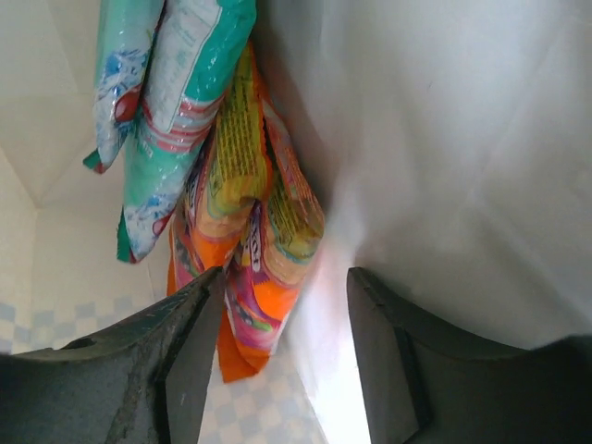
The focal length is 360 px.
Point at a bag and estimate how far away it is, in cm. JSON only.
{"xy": [204, 32], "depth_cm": 11.6}
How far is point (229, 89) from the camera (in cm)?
14.4
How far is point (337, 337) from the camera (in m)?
0.181
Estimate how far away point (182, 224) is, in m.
0.192
